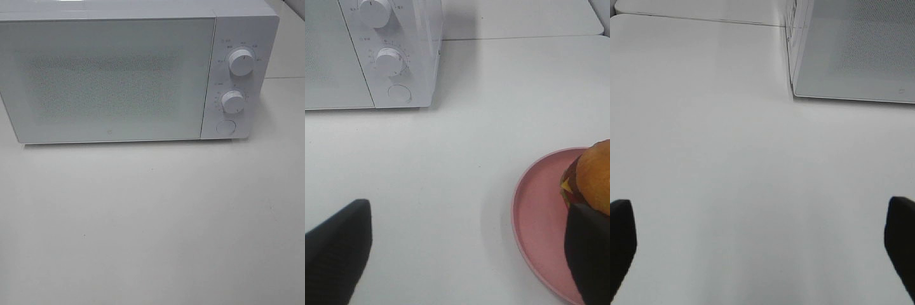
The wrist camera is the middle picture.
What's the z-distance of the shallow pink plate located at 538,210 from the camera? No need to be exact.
39 cm, roughly.
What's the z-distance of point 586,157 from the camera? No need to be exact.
34 cm, roughly.
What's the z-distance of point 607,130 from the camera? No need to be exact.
47 cm, roughly.
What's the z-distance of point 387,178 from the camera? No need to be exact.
45 cm, roughly.
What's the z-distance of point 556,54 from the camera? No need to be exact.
62 cm, roughly.
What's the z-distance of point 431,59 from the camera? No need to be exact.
52 cm, roughly.
